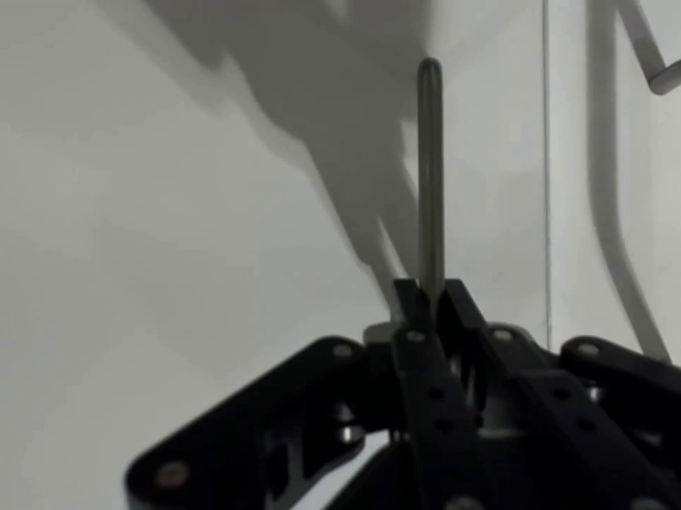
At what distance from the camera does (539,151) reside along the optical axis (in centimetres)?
19.6

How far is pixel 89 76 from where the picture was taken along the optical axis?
0.208 meters

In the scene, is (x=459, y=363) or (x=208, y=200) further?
(x=208, y=200)

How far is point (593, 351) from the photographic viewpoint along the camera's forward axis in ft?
0.391

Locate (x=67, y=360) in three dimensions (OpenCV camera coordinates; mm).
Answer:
(-110, 43, 208)

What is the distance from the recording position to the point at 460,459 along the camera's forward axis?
0.079 m

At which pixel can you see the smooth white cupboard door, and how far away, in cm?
(121,234), 20.7 cm

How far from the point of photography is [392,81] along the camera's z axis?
0.656 ft

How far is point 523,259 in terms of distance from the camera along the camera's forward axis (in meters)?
0.197

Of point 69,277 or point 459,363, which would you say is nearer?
point 459,363

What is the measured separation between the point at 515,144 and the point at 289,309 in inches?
4.20

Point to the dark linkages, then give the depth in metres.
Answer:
(243, 418), 0.097 metres

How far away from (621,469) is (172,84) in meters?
0.195

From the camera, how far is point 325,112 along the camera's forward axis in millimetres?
201

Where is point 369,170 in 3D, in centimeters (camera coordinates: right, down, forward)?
(1.1, -3.3, 20.0)

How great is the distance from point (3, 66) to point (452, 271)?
19.8cm

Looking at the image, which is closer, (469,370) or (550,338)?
(469,370)

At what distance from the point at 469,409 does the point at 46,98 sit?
0.669ft

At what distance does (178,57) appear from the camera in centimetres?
20.5
